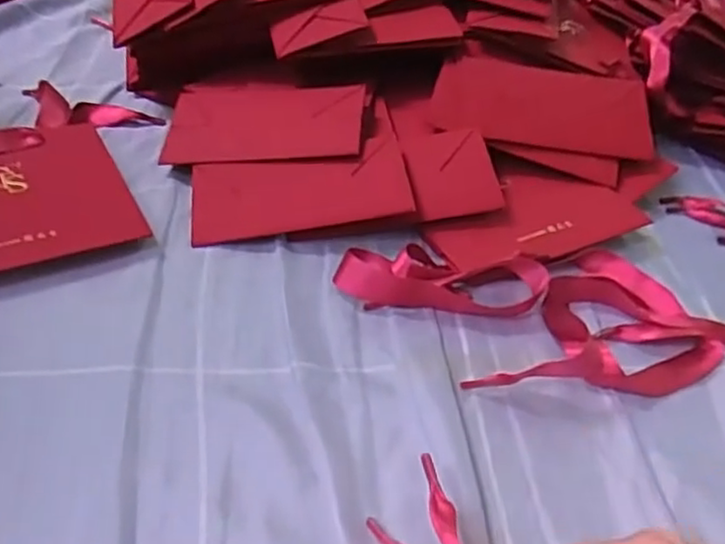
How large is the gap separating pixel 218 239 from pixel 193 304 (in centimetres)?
6.0

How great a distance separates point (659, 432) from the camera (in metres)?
0.348

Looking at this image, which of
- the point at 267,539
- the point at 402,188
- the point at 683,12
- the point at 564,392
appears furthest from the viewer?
the point at 683,12

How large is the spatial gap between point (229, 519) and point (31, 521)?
7.9 centimetres

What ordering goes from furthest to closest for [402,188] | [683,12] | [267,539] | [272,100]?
1. [683,12]
2. [272,100]
3. [402,188]
4. [267,539]

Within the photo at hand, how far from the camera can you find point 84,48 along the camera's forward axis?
2.019 ft

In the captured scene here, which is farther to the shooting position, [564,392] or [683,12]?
[683,12]

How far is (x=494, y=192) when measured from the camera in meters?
0.449

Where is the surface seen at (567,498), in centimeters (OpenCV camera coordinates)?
(9.2, 10.2, 31.4)

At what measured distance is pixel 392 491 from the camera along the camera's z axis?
0.304 metres

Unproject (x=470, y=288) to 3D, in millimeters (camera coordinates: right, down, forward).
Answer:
(64, 10, 416)

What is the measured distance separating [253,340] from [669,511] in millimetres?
213

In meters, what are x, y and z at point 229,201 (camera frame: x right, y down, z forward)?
(-0.086, -0.045, 0.442)

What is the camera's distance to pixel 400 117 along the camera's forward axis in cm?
50.1

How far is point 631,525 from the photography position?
305 mm

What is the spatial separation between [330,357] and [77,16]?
0.510 meters

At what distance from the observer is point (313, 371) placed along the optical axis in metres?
0.352

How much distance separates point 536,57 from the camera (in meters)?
0.533

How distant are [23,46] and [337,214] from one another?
0.384 meters

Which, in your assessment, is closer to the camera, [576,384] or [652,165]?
[576,384]

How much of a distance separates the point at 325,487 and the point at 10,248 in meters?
0.227

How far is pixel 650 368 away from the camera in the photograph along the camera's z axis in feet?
1.256

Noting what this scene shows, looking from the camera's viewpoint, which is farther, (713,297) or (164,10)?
(164,10)
